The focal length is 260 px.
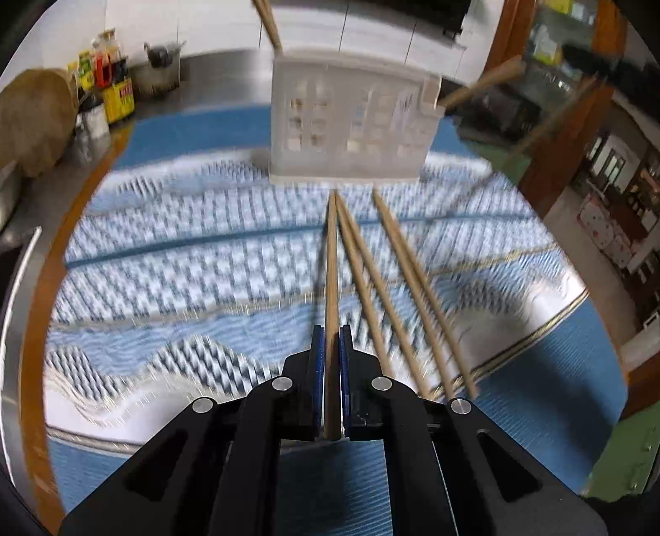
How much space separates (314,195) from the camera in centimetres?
26.5

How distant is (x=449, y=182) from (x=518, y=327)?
22.7cm

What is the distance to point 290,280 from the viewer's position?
0.655 feet

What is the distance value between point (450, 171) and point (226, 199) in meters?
0.331

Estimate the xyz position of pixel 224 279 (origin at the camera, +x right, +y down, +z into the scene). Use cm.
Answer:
(-8.3, 0.9, 19.1)

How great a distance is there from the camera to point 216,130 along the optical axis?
13.46 inches

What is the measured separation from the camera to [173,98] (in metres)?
0.544

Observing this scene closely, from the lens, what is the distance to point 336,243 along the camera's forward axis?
222 millimetres

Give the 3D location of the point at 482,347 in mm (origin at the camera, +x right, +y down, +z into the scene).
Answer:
(130, 68, 185)

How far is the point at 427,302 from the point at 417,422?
0.512ft

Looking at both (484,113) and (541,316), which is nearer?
(541,316)

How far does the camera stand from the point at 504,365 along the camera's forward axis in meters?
0.176

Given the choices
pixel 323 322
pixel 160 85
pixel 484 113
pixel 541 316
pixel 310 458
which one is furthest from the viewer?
pixel 484 113

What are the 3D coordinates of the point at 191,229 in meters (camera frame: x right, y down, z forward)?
(-0.127, -0.035, 0.212)

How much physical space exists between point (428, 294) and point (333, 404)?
0.445 feet

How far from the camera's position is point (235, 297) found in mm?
183

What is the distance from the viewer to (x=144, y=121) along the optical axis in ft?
1.097

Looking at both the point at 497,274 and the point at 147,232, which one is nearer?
the point at 147,232

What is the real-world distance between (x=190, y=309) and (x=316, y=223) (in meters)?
0.135

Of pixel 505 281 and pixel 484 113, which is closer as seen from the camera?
pixel 505 281

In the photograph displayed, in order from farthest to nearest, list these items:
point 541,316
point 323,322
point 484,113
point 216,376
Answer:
point 484,113
point 541,316
point 323,322
point 216,376

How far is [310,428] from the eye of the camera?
2.59 inches

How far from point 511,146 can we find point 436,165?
2.602ft
